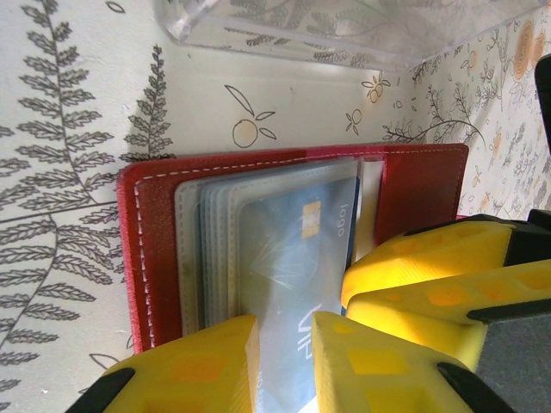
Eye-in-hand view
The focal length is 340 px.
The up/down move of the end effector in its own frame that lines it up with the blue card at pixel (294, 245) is 2 centimeters up.
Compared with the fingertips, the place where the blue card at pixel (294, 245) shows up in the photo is higher.
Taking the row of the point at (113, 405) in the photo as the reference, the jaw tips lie above it.
